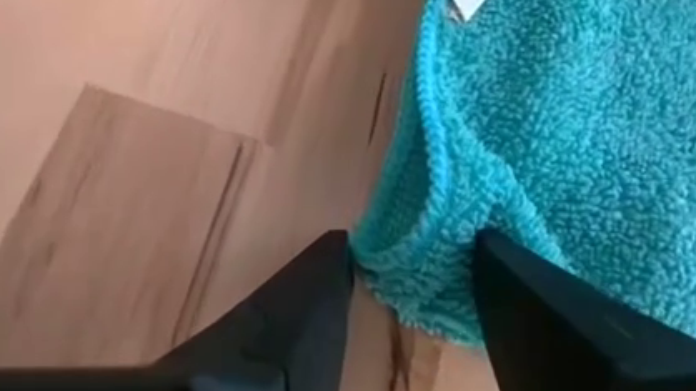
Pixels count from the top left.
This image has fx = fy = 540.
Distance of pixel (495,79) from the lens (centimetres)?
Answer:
~11.3 centimetres
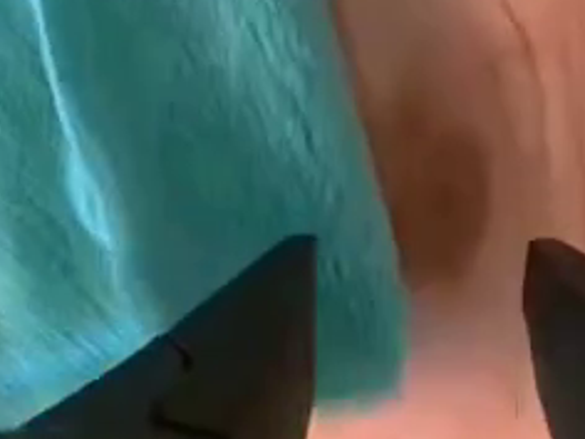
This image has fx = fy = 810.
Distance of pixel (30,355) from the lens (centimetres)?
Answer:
~14.6 centimetres
